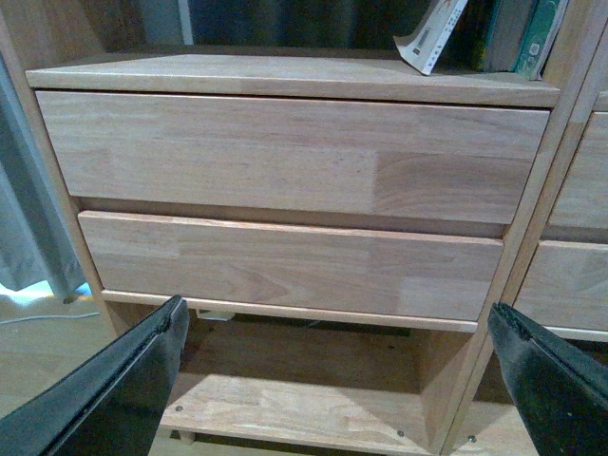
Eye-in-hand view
Say whether the arm needs to shift left or right to align with the teal-edged book seen at (535, 36).
Answer: right
Is the teal-edged book seen at (535, 36) beyond where the jaws end up after a 700 mm advance along their pointing direction?
Answer: No.
Given the wrist camera frame, should the end effector be moved up or down to point directly at the teal-edged book seen at (535, 36)?
Answer: up
